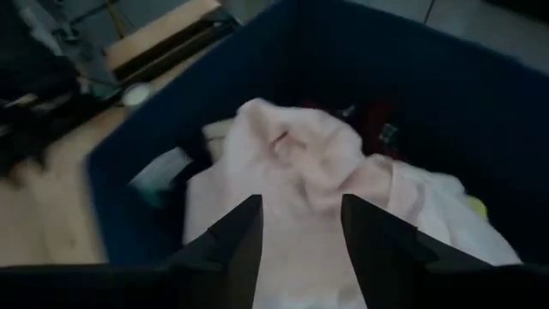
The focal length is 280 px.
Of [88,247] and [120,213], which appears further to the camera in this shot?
[88,247]

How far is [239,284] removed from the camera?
66 mm

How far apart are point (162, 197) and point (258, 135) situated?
114 millimetres

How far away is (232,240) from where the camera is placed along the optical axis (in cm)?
6.7

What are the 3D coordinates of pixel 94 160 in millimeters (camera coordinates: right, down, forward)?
(-140, 4, 213)

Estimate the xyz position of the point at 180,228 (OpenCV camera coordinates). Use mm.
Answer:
(-91, 70, 265)

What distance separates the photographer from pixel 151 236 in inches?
8.68

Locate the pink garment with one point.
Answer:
[299, 163]

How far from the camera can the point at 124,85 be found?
22.38 inches

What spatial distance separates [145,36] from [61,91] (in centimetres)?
23.3

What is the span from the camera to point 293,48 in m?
0.298

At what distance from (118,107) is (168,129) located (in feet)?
1.335

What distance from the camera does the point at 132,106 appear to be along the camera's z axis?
551 millimetres

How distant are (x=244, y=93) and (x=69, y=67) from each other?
1.314ft

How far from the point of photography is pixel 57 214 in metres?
0.488

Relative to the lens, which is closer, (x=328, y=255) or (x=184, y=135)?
(x=328, y=255)

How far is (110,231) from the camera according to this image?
0.186m

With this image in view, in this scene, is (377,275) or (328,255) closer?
(377,275)
